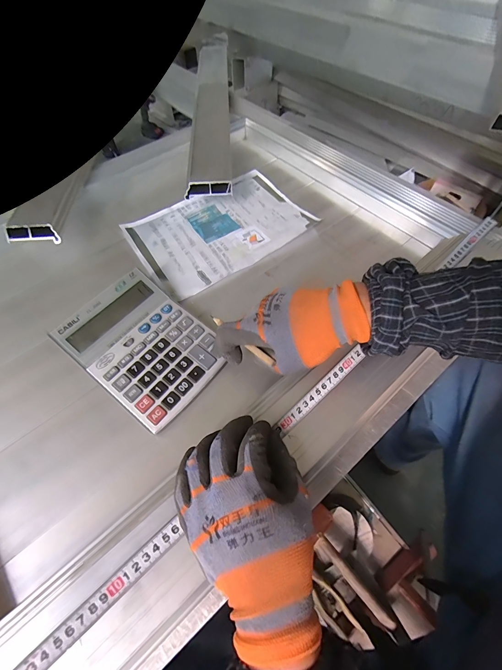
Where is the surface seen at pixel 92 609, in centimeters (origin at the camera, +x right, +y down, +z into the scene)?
(-12.7, 22.1, 24.0)

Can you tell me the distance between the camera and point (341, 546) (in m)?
0.692

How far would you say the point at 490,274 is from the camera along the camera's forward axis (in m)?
0.255

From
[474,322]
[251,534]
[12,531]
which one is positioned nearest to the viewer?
[251,534]

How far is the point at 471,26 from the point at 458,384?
142.4 centimetres

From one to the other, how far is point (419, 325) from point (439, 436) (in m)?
0.367

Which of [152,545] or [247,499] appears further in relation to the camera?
[152,545]

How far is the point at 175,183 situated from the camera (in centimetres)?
62.4

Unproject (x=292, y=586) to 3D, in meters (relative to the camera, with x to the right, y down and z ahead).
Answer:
(0.029, 0.178, 0.210)

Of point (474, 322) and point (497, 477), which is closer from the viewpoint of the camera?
point (474, 322)

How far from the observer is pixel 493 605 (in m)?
0.306

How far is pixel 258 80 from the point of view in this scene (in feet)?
5.715

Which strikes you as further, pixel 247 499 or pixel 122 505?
pixel 122 505

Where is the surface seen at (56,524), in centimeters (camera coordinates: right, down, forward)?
(-19.8, 19.3, 30.4)

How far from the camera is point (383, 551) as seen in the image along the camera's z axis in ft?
2.243

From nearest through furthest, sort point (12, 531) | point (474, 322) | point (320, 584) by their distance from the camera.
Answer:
point (474, 322), point (12, 531), point (320, 584)

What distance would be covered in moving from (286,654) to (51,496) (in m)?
0.271

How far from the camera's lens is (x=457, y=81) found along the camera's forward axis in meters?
0.837

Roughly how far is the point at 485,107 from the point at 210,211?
86.0 centimetres

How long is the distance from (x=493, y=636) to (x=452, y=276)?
330 millimetres

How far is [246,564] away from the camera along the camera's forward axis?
8.32 inches

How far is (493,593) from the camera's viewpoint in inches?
12.66

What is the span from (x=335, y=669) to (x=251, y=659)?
56mm
